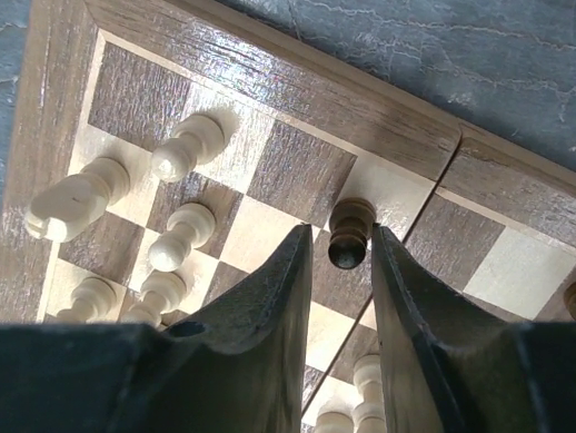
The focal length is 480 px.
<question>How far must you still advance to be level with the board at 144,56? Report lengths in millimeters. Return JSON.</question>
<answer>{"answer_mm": 48}</answer>
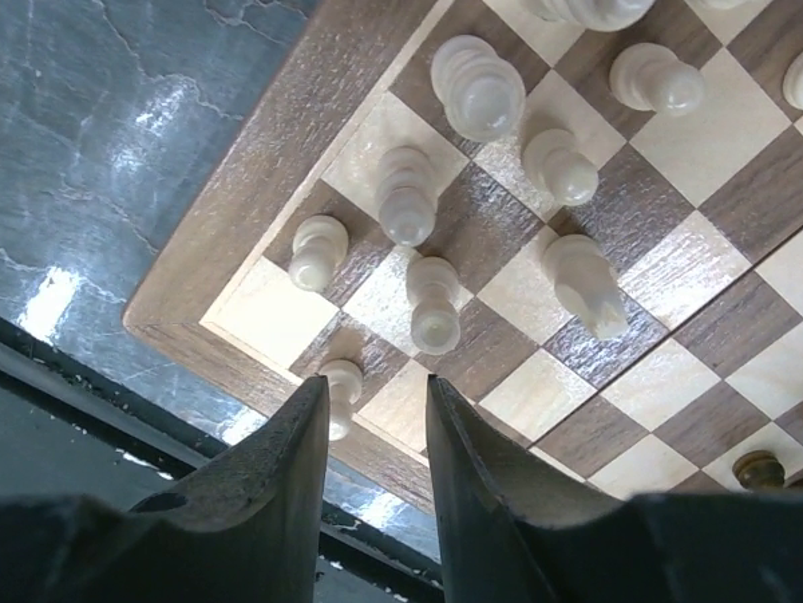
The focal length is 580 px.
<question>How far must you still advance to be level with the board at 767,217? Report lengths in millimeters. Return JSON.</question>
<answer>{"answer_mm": 47}</answer>
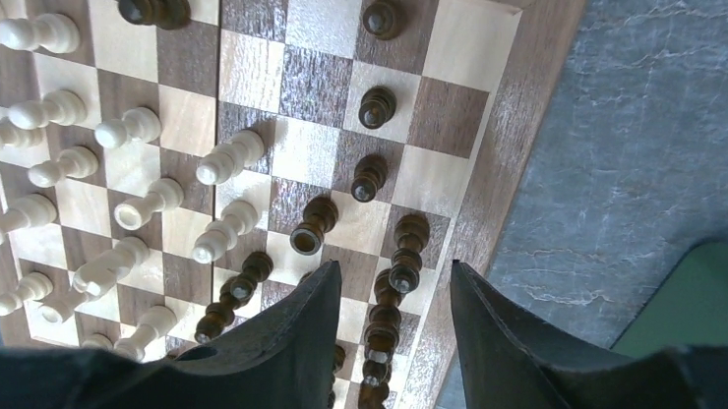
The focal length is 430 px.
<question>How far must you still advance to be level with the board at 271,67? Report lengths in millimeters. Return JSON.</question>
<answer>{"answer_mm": 88}</answer>
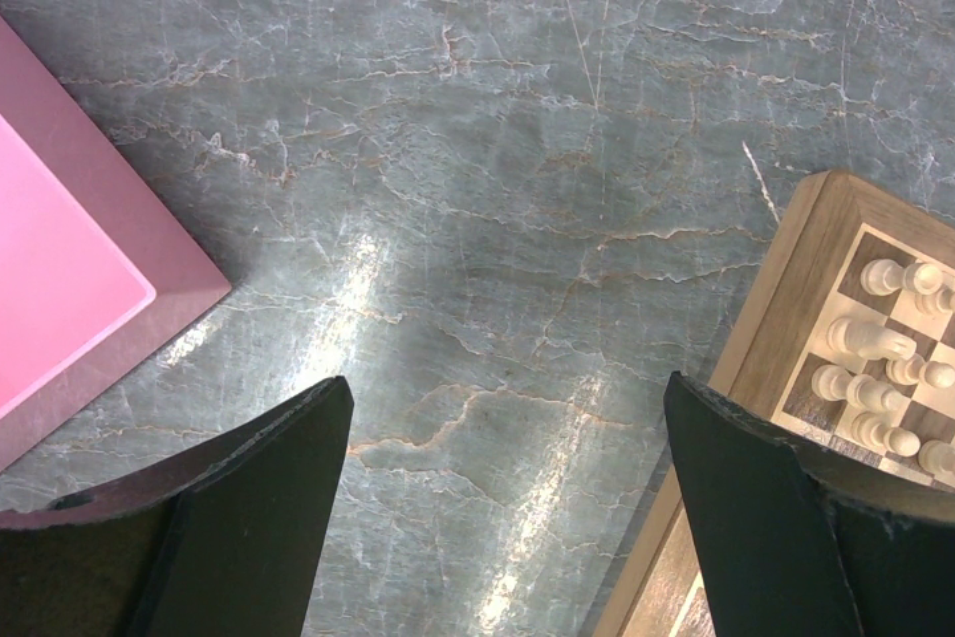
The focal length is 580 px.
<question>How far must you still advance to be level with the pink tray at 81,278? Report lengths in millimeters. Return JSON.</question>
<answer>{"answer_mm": 90}</answer>
